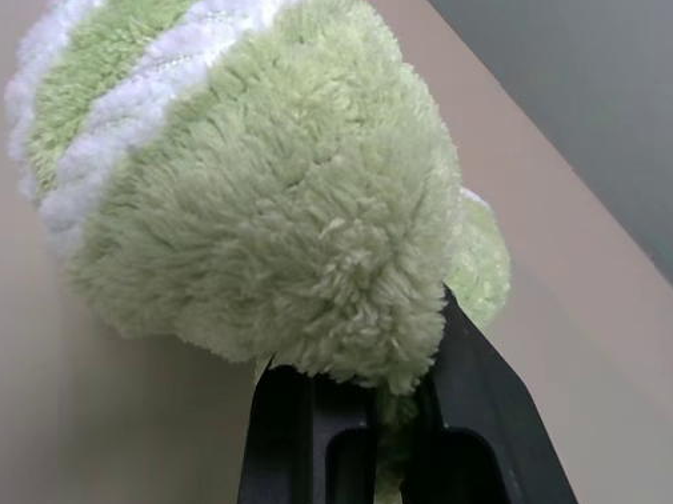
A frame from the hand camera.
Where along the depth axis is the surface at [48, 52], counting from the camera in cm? 7.9
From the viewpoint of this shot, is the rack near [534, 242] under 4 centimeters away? no rack in this image
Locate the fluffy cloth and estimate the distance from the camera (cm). [245, 180], 5.9 centimeters
